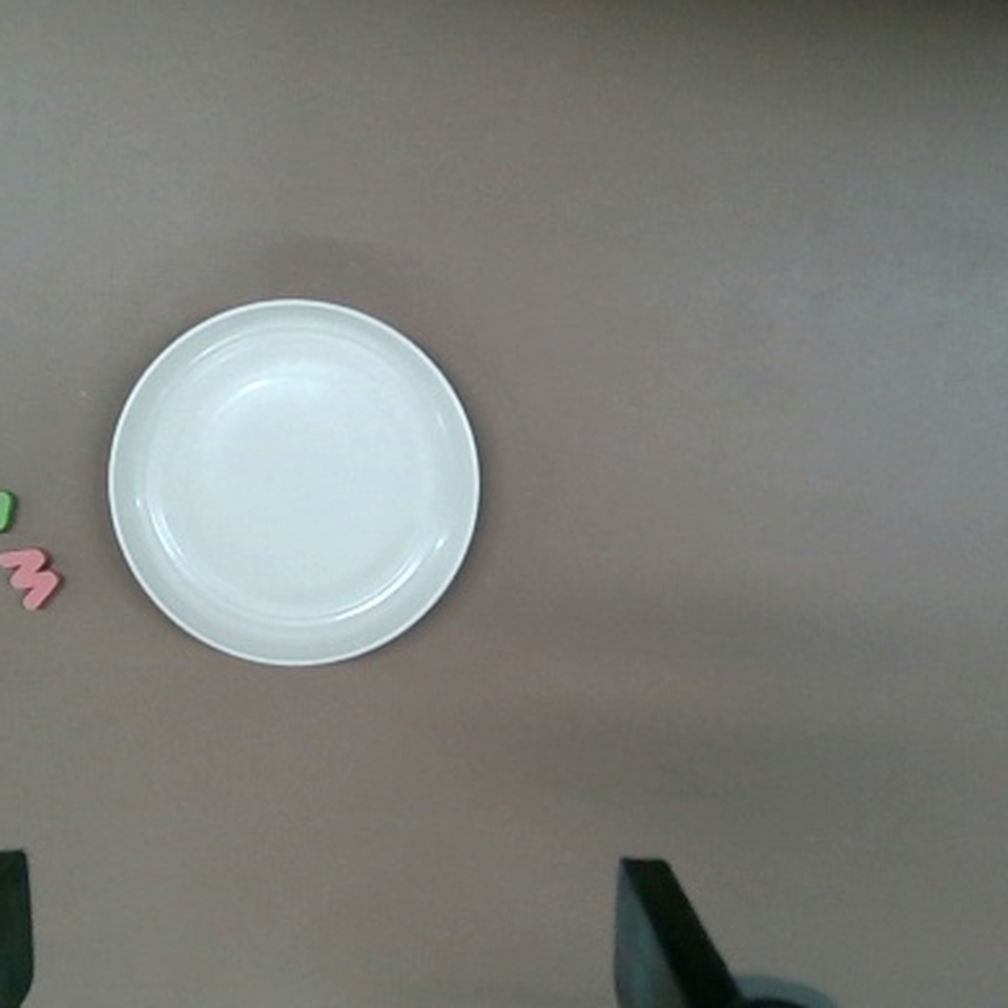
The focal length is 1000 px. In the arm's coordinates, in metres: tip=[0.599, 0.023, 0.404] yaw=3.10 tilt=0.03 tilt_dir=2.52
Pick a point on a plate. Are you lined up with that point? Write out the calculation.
Plate: at (292, 449)
Spot straight below the gripper: (354, 530)
Offset right in the picture: about -0.034 m
Offset up in the picture: about 0.046 m
Picture right, in the arm's axes = (cos(yaw), sin(yaw)) = (cos(3.10), sin(3.10)) = (-0.999, 0.042)
Picture up, in the arm's axes = (-sin(yaw), cos(yaw)) = (-0.042, -0.999)
Move = offset right * picture right + offset up * picture up = -0.034 * (-0.999, 0.042) + 0.046 * (-0.042, -0.999) = (0.032, -0.047) m
Goal = tip + move = (0.599, 0.023) + (0.032, -0.047) = (0.631, -0.024) m
Distance to move = sqrt(0.032^2 + (-0.047)^2) = 0.057 m
Lined up (within 0.02 m)? 0.057 >= 0.02, so no
